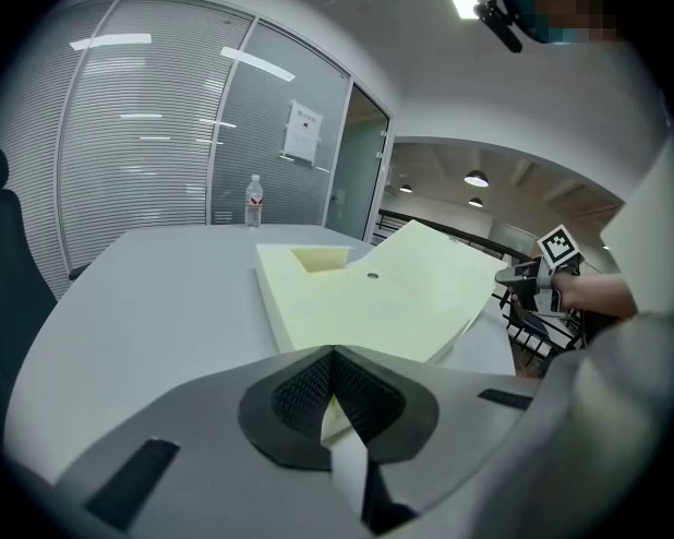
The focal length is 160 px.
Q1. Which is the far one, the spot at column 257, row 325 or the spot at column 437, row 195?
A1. the spot at column 437, row 195

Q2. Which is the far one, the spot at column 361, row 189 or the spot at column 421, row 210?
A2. the spot at column 421, row 210

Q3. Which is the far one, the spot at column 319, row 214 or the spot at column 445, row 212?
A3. the spot at column 445, row 212

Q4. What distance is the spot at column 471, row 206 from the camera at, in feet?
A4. It's about 13.4 feet away.

